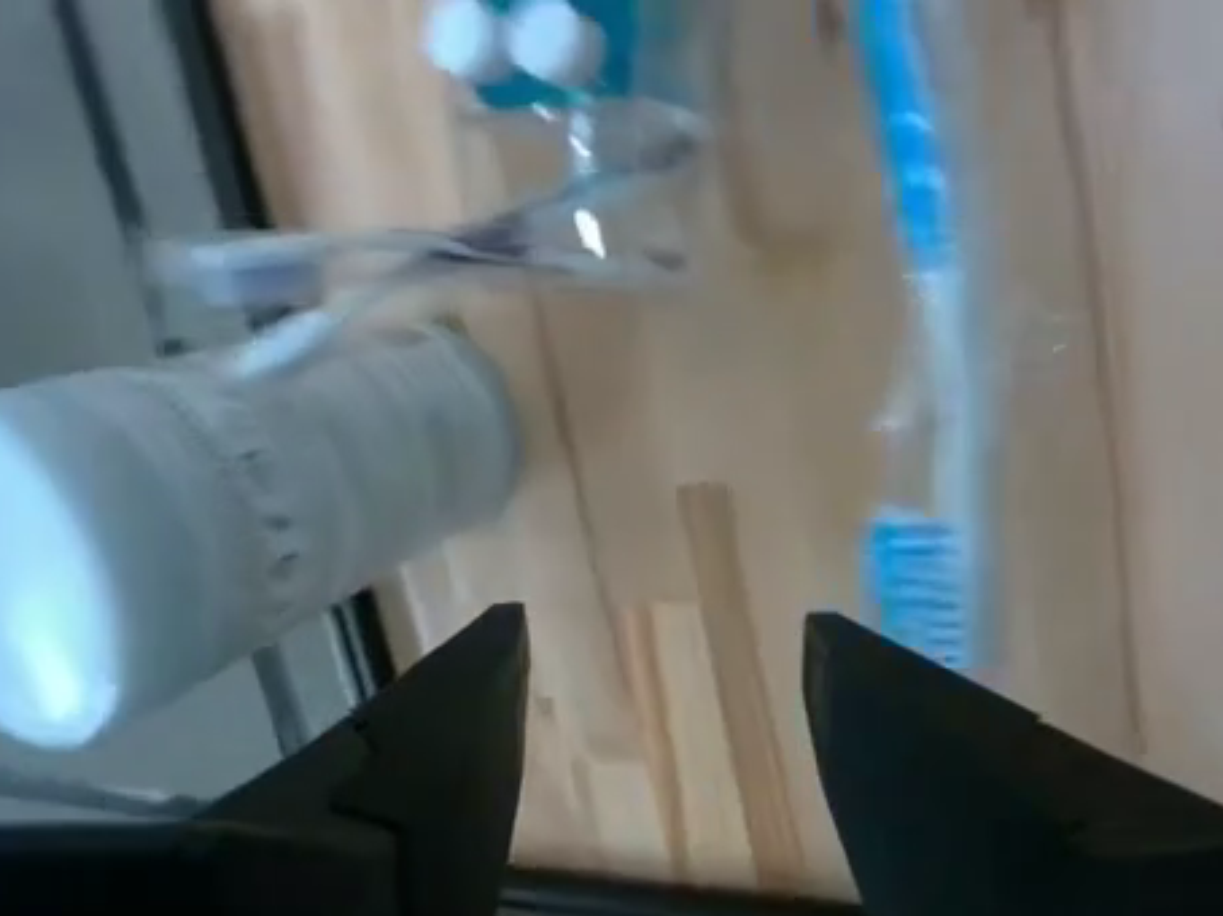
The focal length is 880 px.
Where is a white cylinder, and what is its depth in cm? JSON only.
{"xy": [133, 513], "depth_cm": 23.5}
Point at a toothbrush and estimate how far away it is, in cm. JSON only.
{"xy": [936, 561], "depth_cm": 34.0}
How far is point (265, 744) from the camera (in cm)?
188.4
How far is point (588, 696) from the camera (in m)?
0.430
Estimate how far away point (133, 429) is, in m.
0.248
